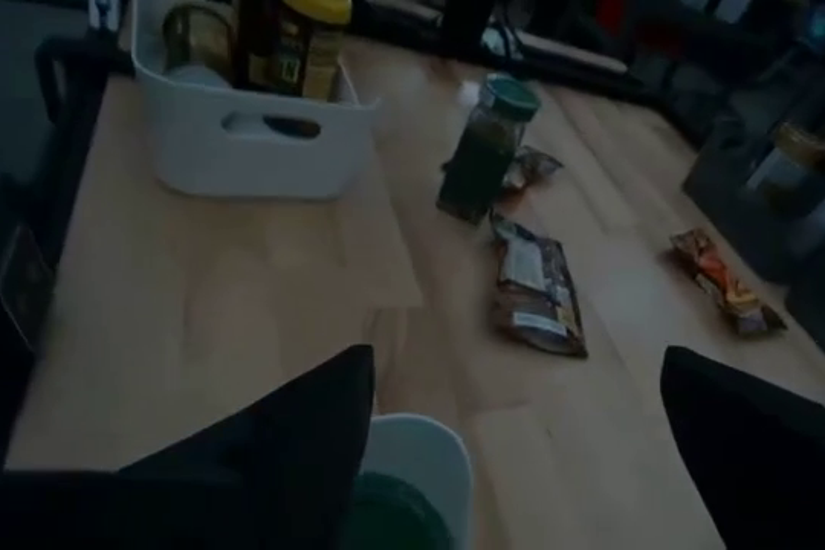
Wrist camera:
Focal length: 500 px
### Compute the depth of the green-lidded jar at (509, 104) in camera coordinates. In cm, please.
About 34.4 cm

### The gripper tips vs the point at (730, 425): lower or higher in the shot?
Higher

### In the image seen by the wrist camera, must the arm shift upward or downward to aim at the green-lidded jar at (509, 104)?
Up

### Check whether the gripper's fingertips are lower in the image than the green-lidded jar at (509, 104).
Yes

